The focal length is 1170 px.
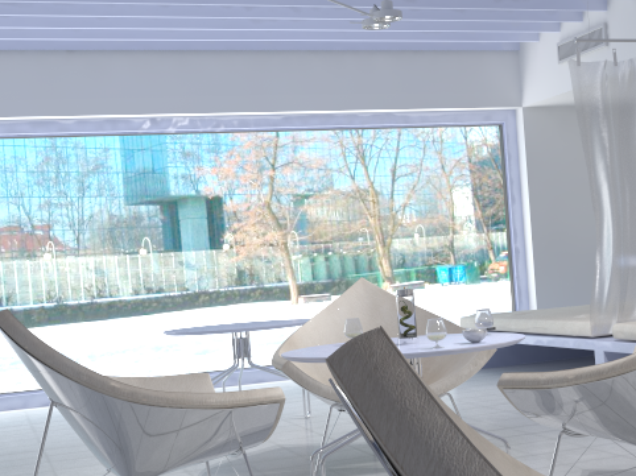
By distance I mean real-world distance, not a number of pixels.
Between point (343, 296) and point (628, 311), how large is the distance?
204cm

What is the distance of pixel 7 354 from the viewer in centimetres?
995

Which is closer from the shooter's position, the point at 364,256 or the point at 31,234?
the point at 31,234

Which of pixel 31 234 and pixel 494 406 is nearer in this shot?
pixel 494 406

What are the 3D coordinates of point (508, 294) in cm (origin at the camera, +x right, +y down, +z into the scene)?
(184, 55, 1120)

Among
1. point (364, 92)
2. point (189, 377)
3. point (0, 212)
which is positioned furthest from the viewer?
point (0, 212)

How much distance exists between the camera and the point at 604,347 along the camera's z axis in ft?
20.6

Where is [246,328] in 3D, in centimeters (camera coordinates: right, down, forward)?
(-37, 48, 616)

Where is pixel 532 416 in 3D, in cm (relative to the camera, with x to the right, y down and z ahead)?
(63, 52, 336)

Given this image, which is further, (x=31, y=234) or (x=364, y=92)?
(x=31, y=234)

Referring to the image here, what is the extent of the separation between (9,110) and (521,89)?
3.87 meters

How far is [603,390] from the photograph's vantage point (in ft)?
10.2

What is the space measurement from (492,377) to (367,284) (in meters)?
2.76

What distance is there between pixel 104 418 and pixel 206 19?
16.3 feet

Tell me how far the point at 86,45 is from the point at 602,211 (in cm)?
393

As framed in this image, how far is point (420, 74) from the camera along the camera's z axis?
30.0ft

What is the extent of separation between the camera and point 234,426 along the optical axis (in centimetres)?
346

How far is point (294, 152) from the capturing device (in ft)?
35.1

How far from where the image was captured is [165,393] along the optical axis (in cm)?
335

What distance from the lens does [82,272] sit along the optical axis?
1014 cm

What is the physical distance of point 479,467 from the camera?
0.71m

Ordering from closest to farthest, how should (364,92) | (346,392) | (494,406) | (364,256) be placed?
(346,392) → (494,406) → (364,92) → (364,256)

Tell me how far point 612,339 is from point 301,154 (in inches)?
192
